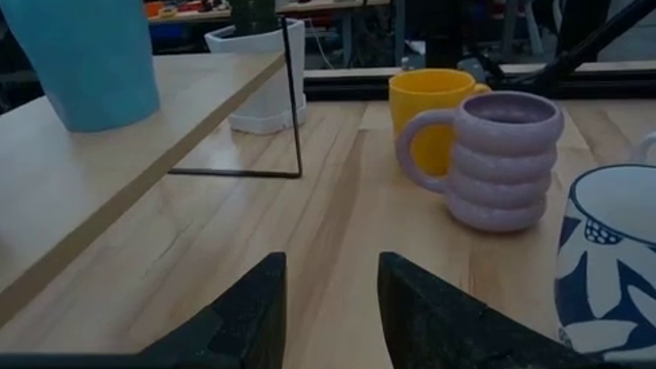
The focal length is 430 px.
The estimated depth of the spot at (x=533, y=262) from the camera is 36.0 cm.
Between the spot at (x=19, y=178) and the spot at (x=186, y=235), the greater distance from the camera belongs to the spot at (x=186, y=235).
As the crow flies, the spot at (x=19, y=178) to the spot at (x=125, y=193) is 7.5 cm.
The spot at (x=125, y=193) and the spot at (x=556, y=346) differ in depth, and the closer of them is the spot at (x=556, y=346).
